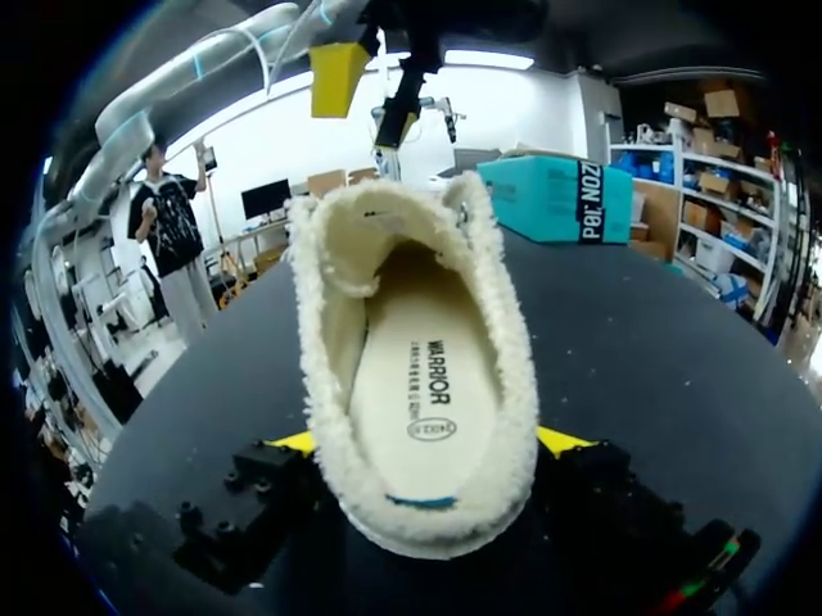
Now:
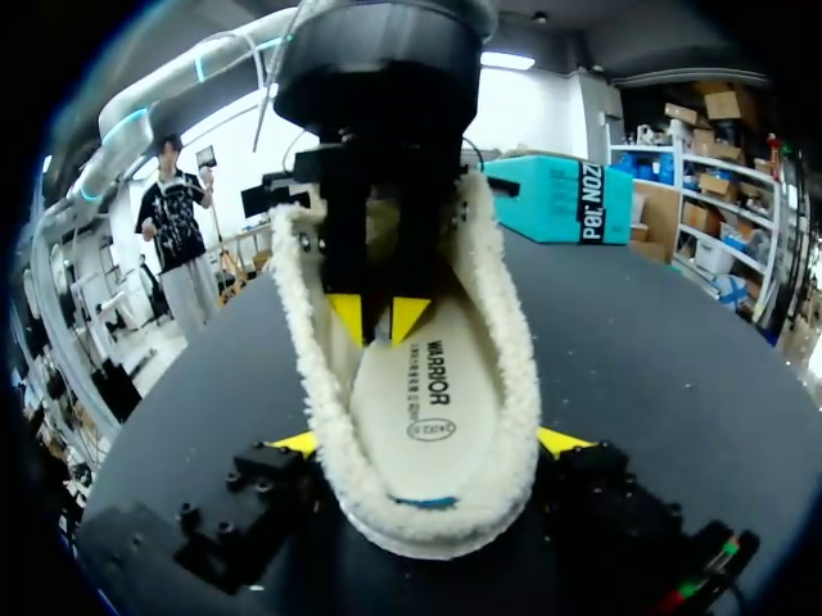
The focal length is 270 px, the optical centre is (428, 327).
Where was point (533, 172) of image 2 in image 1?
[532, 172]
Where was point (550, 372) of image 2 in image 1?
[548, 372]
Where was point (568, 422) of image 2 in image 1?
[567, 421]
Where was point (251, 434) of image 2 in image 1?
[250, 433]
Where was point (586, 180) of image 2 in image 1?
[585, 179]
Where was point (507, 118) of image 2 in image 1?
[507, 118]
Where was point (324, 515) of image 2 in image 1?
[324, 514]
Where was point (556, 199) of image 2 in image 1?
[555, 199]
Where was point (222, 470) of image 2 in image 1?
[222, 469]
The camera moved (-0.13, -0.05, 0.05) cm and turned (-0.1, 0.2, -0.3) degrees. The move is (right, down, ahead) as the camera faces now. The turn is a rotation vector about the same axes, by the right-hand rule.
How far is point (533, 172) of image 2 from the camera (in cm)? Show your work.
Match in image 1: (532, 172)
Lens distortion: too large to triangulate
Depth by eye ≈ 34.7 cm
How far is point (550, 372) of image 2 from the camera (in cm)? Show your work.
Match in image 1: (548, 372)
Lens distortion: too large to triangulate
Depth by eye ≈ 14.6 cm
